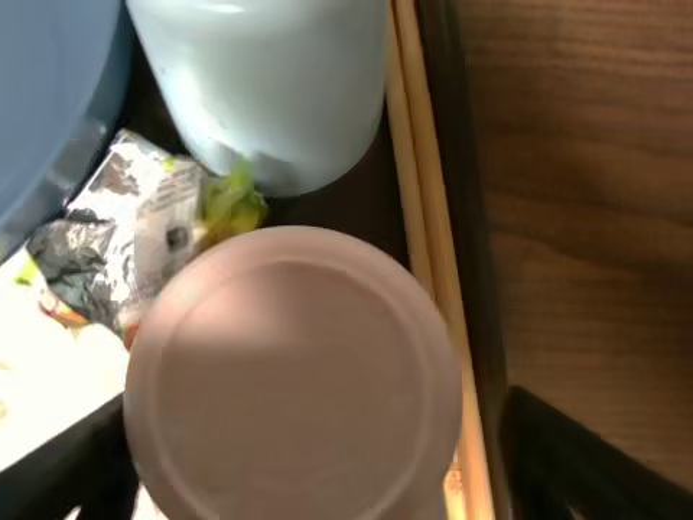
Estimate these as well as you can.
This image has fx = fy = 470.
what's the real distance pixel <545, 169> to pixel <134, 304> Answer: I get 5.8 in.
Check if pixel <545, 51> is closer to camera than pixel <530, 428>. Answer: nope
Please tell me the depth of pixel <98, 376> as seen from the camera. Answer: The camera is 5.3 in from pixel <98, 376>.
